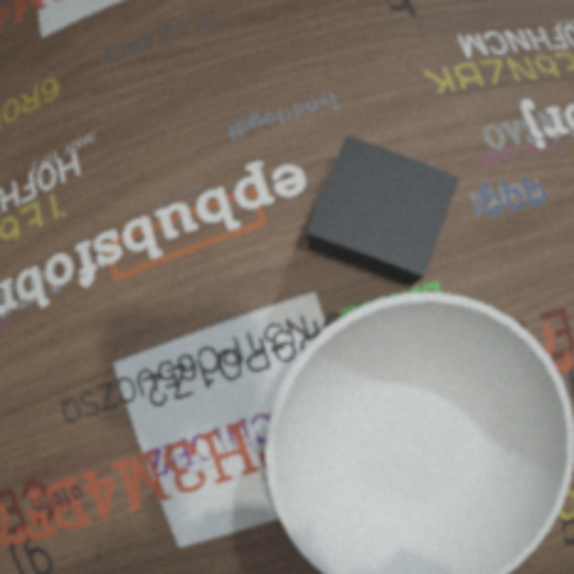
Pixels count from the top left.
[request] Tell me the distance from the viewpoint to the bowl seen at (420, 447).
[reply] 21 centimeters or so.
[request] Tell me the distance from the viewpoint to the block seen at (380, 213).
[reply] 20 centimeters or so.
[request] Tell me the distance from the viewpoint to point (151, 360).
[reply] 23 centimeters or so.
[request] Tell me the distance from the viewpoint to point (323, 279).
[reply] 23 centimeters or so.
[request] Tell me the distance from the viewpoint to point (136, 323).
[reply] 23 centimeters or so.
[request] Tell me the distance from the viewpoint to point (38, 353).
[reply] 23 centimeters or so.
